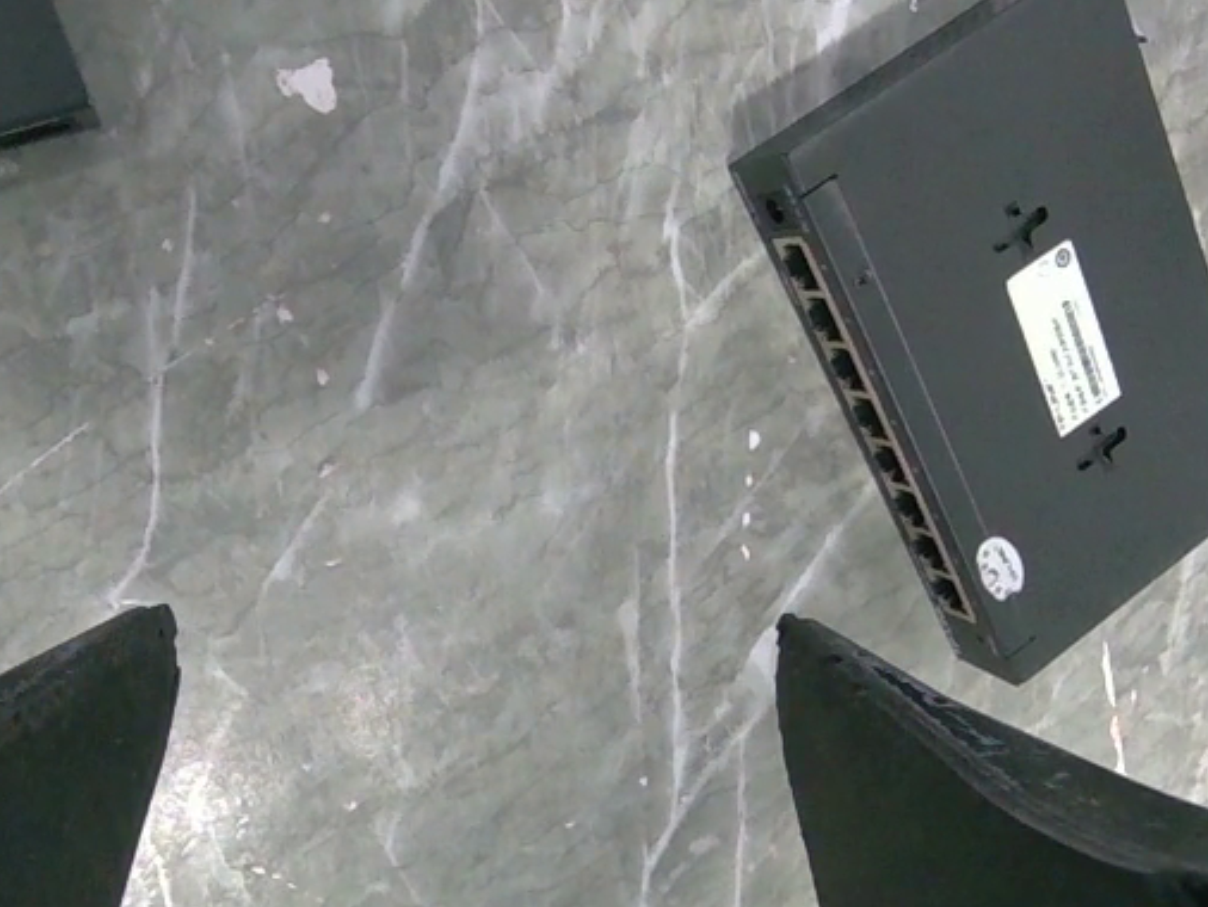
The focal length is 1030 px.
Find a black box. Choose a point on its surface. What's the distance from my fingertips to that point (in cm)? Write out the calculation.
Where the fingertips would meet: pixel (472, 633), depth ≈ 14.9 cm
Black box: pixel (970, 213), depth ≈ 24.4 cm
Ahead = object depth − fingertip depth = 24.4 − 14.9 = 9.5 cm
Right of the fingertips ≈ 11.4 cm
Down from the fingertips ≈ -8.8 cm
Distance = √(ahead² + right² + down²) = √(9.5² + 11.4² + (-8.8)²) = 17.3 cm
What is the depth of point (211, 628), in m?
0.235
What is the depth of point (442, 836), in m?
0.264
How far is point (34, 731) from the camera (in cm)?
10.6
